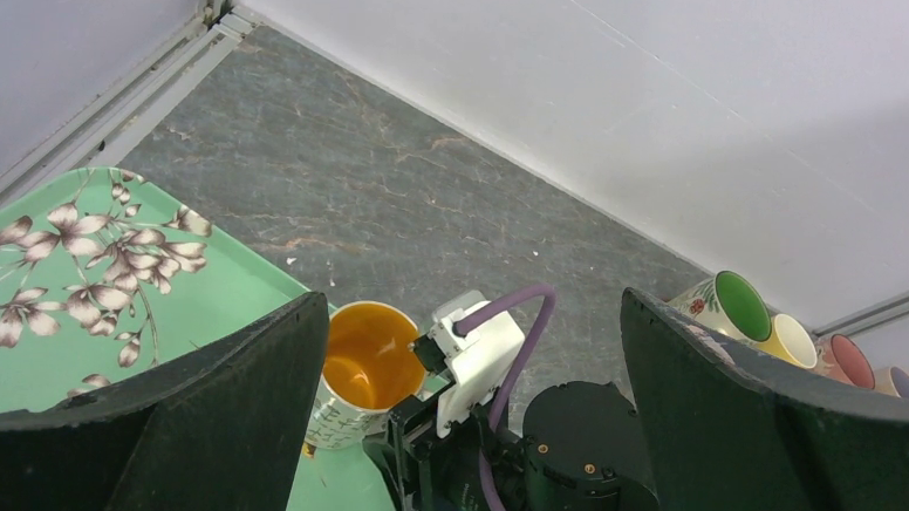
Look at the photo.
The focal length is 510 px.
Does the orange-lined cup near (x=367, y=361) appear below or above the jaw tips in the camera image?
Below.

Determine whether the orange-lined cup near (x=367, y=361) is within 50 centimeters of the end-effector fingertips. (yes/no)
Yes.

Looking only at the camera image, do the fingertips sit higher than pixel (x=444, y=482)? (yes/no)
Yes.

